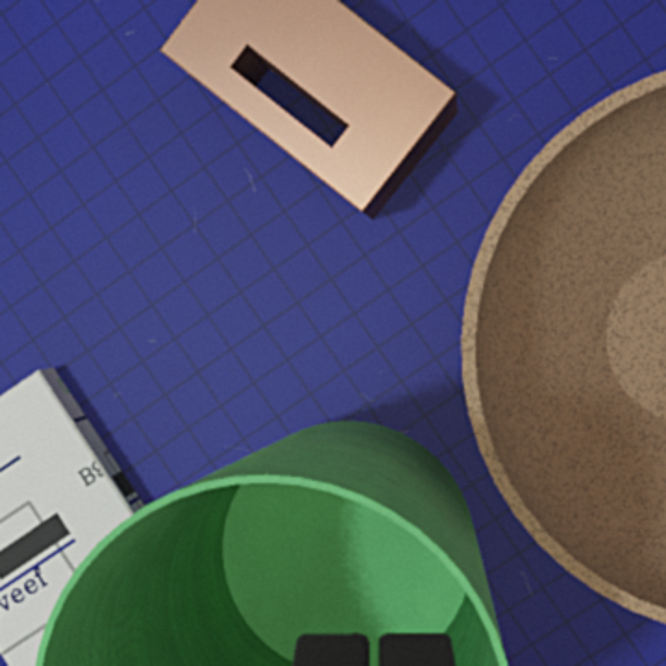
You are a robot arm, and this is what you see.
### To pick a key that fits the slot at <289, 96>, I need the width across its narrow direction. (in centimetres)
0.8

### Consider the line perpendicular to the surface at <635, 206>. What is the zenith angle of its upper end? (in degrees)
47

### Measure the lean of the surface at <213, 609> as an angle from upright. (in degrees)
3

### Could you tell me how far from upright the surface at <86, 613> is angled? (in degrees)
3

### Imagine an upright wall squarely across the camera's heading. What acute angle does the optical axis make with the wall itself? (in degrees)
8

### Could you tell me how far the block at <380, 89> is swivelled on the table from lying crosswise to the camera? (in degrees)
38

